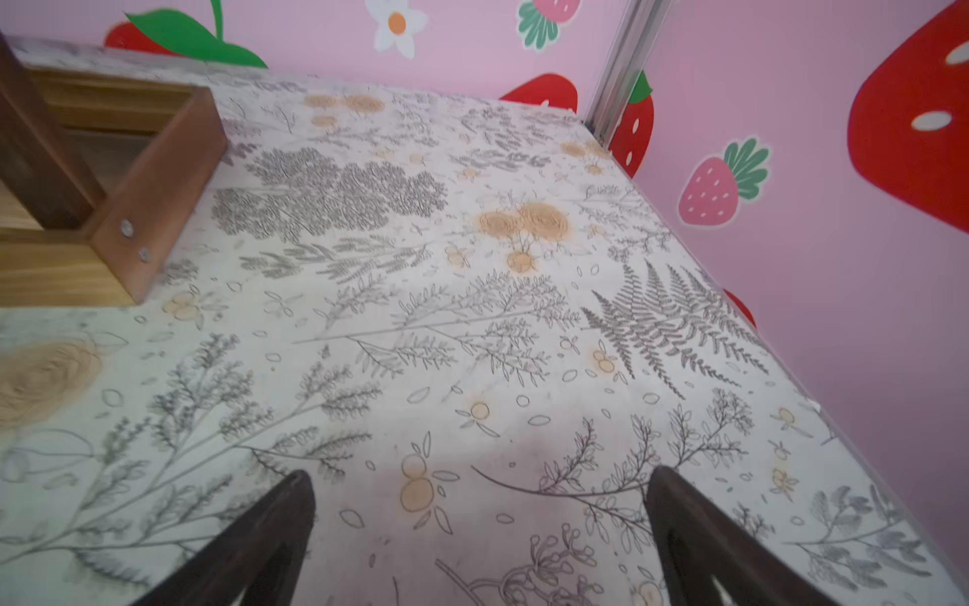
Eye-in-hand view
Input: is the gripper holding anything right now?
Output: no, nothing between the fingers
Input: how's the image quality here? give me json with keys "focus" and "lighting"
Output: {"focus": "soft overall, with blurry gripper tips and left side", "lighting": "fairly even, no harsh shadows"}
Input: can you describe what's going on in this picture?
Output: a pale surface printed with grey leafy sprigs, ferns and tan flowers fills most of the view, with pink panels decorated with strawberries behind it and to the right. part of a brown wooden frame-like object sits at the upper left. two dark, blurry gripper tips poke in from the bottom edge.
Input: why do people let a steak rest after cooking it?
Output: resting helps the meat hold onto its juices so less runs out when you cut it.
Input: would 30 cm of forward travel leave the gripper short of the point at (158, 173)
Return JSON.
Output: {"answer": false}
